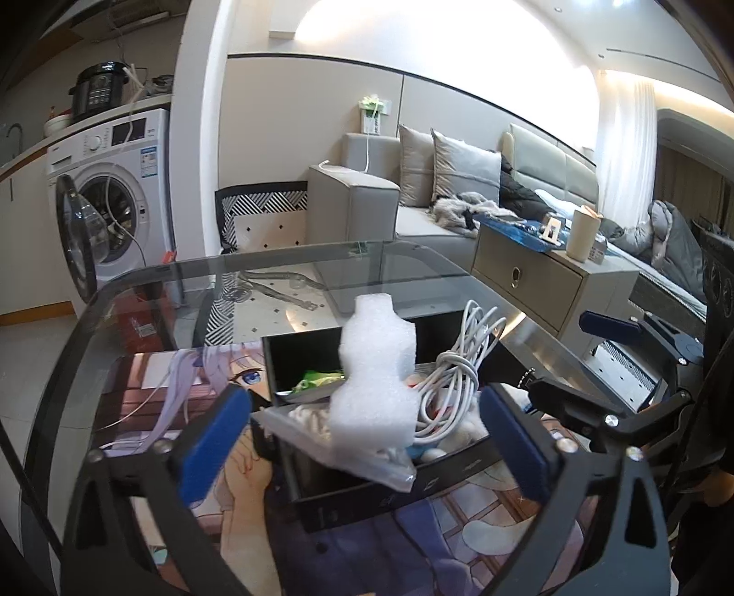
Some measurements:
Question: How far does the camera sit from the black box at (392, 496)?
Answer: 13.0 cm

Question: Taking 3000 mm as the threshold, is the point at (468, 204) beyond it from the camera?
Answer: no

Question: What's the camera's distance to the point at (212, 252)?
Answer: 115.0 cm

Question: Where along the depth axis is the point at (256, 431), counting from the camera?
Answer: 13.8 cm

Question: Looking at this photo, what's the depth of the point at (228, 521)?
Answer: 12.9 cm

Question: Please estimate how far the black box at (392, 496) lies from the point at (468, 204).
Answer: 133.6 cm

